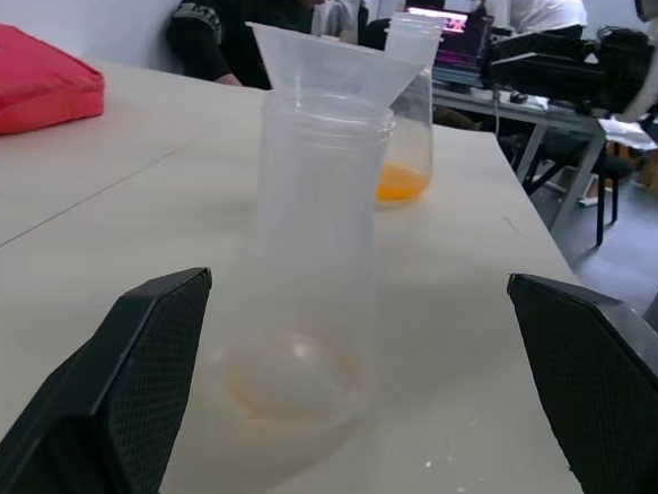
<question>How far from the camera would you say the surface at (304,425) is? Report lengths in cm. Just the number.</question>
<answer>19.7</answer>
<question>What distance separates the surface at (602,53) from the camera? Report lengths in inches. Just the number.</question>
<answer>11.9</answer>
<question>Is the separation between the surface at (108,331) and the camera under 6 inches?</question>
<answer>Yes</answer>
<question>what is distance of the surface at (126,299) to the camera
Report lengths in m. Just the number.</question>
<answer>0.075</answer>
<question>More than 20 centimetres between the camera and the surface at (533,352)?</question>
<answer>No</answer>
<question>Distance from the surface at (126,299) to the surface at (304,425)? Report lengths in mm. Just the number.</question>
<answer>144</answer>
